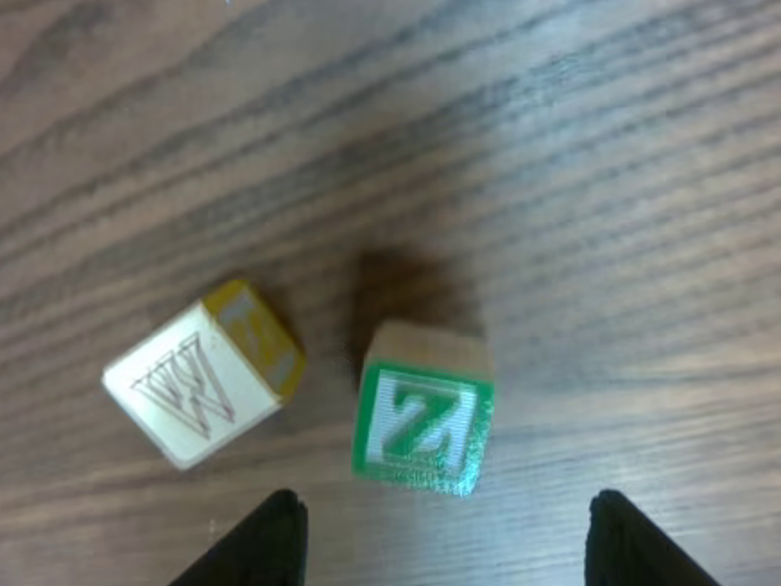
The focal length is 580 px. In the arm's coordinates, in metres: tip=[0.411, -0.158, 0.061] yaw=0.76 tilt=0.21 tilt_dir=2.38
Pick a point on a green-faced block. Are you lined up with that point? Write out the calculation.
Green-faced block: at (427, 371)
Going straight down, the gripper lands at: (436, 424)
Offset right in the image ≈ -0.003 m
Offset up in the image ≈ 0.013 m
Image right, in the arm's axes = (cos(yaw), sin(yaw)) = (cos(0.76), sin(0.76)) = (0.725, 0.689)
Image up, in the arm's axes = (-sin(yaw), cos(yaw)) = (-0.689, 0.725)
Move = offset right × image right + offset up × image up = -0.003 × (0.725, 0.689) + 0.013 × (-0.689, 0.725) = (-0.011, 0.007) m
New position = tip + move = (0.411, -0.158) + (-0.011, 0.007) = (0.400, -0.151) m
Distance to move = √((-0.011)² + 0.007²) = 0.013 m
Lined up (within 0.02 m)? 0.013 < 0.02, so yes
